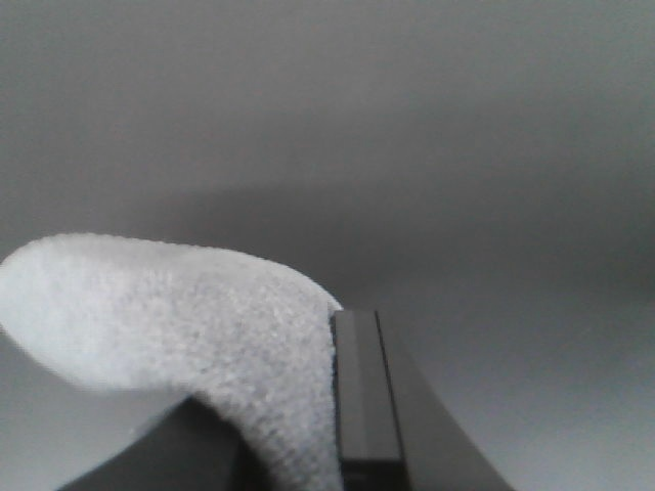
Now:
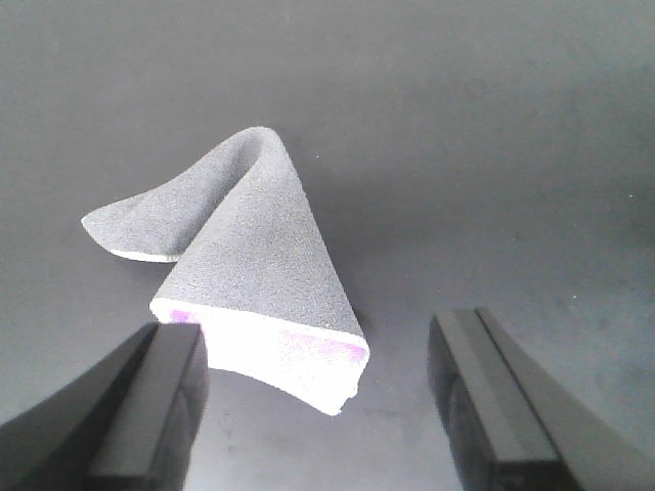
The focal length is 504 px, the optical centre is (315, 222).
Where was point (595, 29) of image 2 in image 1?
[604, 55]
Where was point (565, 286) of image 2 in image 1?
[574, 323]
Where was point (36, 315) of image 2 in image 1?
out of view
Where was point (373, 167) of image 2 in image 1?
[371, 185]
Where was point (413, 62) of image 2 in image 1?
[417, 79]
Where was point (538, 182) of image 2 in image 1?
[546, 210]
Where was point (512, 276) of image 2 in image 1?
[517, 310]
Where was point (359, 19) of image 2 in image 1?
[362, 31]
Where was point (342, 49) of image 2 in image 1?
[342, 61]
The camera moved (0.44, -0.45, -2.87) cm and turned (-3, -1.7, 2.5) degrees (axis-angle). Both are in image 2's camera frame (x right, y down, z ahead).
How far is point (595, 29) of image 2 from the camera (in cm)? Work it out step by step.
Same point in image 1: (604, 55)
Lens distortion: small
Without the rotation = (604, 55) rotated by (3, 1.7, -2.5) degrees = (622, 9)
Shift in x = 622 − 595 = 27 px
Pixels from centre = 622 − 315 = 307 px
Depth = (focal length × move right − pixels from centre × move ahead) ÷ shift = (504 × 0.44 − 307 × (-2.87)) ÷ 27 = (221.76 − (-881.09)) ÷ 27 = 1102.85 ÷ 27 = 40.8 cm
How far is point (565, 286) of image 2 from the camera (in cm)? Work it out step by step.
Same point in image 1: (574, 323)
Lens distortion: small
Without the rotation = (574, 323) rotated by (3, 1.7, -2.5) degrees = (595, 285)
Shift in x = 595 − 565 = 30 px
Pixels from centre = 595 − 315 = 280 px
Depth = (focal length × move right − pixels from centre × move ahead) ÷ shift = (504 × 0.44 − 280 × (-2.87)) ÷ 30 = (221.76 − (-803.6)) ÷ 30 = 1025.36 ÷ 30 = 34.2 cm
